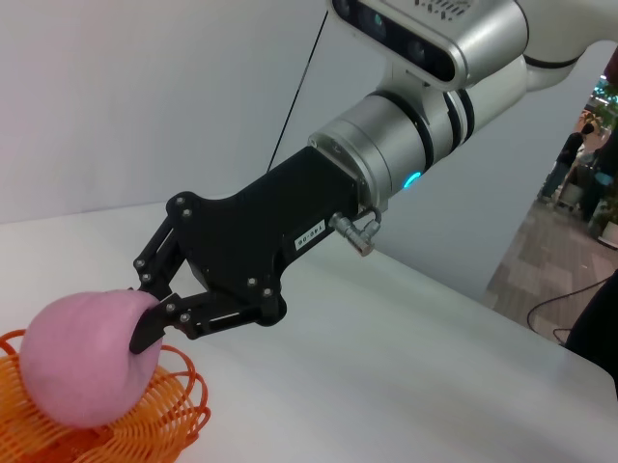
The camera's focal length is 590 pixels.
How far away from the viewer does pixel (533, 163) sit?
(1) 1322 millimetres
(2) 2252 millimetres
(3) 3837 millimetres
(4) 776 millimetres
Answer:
4
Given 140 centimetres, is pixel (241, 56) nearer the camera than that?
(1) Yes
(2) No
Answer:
1
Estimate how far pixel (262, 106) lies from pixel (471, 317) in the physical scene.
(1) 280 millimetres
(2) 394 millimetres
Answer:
2
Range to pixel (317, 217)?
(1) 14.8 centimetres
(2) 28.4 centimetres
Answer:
2
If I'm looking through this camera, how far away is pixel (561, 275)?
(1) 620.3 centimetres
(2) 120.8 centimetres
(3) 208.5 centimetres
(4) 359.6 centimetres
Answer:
4
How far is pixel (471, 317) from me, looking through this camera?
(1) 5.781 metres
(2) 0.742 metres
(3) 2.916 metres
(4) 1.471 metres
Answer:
2
